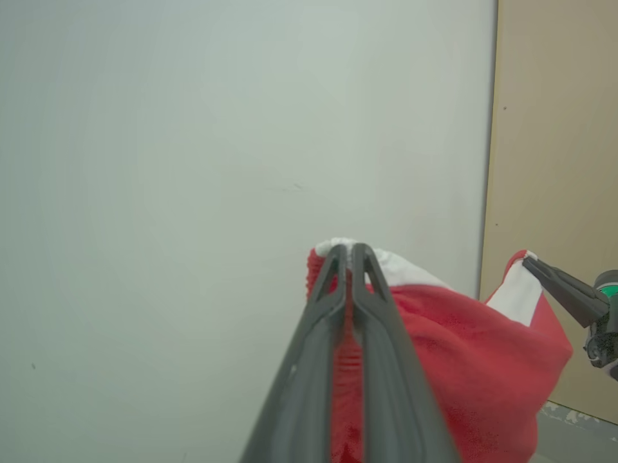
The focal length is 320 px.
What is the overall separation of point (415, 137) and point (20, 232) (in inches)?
38.80

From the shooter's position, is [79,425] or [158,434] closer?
[79,425]

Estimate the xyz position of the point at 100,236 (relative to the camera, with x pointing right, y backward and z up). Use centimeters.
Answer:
(-31.8, -50.3, -0.8)

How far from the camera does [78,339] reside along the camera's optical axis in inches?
19.24

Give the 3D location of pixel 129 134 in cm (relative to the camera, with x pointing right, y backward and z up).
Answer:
(-27.8, -51.4, 15.2)

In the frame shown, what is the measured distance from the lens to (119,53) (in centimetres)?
49.5

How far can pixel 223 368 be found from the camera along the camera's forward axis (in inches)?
25.19

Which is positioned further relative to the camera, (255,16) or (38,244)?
(255,16)

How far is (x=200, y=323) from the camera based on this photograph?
609mm

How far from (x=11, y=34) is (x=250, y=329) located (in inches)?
23.33

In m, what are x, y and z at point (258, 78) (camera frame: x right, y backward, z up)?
(-0.099, -0.642, 0.308)

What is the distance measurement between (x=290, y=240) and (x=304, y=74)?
0.379 metres

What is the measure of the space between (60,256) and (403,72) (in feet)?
3.089

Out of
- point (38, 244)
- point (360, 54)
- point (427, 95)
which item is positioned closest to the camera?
point (38, 244)

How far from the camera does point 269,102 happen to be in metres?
0.664

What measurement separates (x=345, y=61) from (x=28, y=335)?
82.5 cm

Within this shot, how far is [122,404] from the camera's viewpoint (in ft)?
1.729

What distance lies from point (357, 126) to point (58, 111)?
2.034ft

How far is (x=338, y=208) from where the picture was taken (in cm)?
80.9

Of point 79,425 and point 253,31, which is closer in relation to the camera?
point 79,425

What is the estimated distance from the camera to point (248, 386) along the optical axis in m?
0.677

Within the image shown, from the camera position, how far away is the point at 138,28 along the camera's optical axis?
507 millimetres

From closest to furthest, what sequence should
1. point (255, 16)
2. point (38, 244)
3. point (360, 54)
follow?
point (38, 244), point (255, 16), point (360, 54)
